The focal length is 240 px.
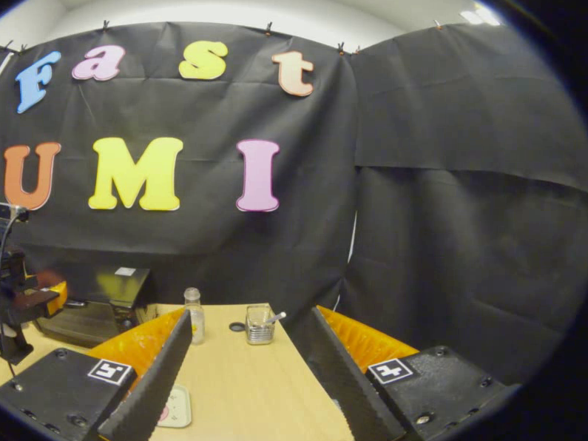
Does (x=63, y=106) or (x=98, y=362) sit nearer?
(x=98, y=362)

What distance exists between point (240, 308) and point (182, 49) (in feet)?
4.17

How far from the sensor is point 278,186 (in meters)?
0.89

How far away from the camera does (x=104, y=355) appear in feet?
0.20

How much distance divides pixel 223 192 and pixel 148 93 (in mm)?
567

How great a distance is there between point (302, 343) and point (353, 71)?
162.7 cm

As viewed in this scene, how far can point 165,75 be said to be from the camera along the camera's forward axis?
684 mm

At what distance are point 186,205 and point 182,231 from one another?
0.351 ft

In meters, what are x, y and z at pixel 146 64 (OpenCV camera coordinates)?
(-0.568, -0.773, 0.636)

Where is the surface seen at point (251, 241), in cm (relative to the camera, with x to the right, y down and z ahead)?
(-15.7, 9.1, 87.5)

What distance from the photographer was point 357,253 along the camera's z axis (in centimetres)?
101.3

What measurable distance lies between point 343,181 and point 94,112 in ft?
3.56

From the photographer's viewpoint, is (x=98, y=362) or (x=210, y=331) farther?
(x=210, y=331)

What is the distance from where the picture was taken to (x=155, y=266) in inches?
28.66

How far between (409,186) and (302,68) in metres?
0.78

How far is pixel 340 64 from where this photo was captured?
998mm

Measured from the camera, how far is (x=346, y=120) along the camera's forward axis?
100.6 cm

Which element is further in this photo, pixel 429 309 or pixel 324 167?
pixel 324 167

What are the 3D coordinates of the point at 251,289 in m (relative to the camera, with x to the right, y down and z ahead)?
(-0.163, 0.314, 0.892)

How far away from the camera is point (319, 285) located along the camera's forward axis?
102.1cm

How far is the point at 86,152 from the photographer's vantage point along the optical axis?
566 millimetres
